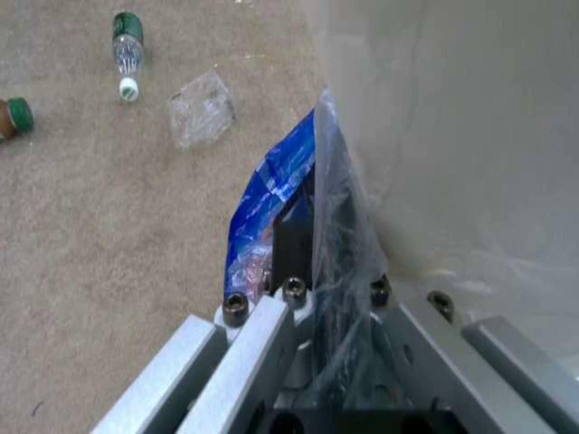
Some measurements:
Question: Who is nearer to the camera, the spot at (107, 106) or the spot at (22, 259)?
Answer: spot at (22, 259)

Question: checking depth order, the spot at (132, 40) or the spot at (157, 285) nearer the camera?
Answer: spot at (157, 285)

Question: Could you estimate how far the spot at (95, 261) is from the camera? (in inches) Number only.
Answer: 17.8

